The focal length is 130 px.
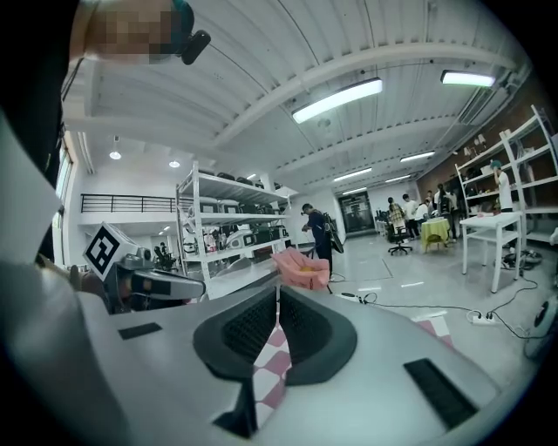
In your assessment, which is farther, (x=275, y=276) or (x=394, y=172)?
(x=394, y=172)

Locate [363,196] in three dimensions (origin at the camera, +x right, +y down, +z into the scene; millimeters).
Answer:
(3594, -1089, 4940)

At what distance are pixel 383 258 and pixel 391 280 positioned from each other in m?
1.27

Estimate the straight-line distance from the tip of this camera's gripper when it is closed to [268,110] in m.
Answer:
2.04

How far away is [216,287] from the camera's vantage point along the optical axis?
1312 millimetres

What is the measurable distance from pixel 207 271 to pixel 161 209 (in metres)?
6.95

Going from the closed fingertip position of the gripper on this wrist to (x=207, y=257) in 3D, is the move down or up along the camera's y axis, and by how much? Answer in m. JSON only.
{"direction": "down", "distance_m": 0.284}

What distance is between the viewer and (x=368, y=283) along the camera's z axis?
1.86 metres

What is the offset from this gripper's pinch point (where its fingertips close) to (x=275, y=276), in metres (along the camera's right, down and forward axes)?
(-0.043, 1.174, 2.717)

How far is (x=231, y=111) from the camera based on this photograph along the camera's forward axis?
1.53 meters

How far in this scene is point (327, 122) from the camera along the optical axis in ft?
5.04

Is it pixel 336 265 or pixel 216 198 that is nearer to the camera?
pixel 216 198

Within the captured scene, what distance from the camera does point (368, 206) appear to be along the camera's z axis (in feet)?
15.96

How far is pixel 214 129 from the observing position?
177.3cm

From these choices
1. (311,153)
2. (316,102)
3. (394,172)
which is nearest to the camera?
(316,102)

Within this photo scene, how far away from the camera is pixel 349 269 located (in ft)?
8.90

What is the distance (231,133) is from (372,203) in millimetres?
5712

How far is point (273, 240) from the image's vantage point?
225.4cm

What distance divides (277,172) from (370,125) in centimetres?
260.0

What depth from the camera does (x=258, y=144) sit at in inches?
96.19

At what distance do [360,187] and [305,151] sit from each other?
134.23 inches

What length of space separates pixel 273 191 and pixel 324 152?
1.63m

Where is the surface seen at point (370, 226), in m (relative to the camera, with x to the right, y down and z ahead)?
(3.930, 0.167, 4.886)

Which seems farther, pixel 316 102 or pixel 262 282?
pixel 262 282

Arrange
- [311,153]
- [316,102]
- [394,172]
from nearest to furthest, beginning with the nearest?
[316,102], [311,153], [394,172]

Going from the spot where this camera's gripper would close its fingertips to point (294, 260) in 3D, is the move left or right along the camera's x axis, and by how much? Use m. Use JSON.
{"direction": "right", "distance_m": 0.277}

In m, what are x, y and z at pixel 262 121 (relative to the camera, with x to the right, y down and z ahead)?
(-0.250, -1.653, 1.837)
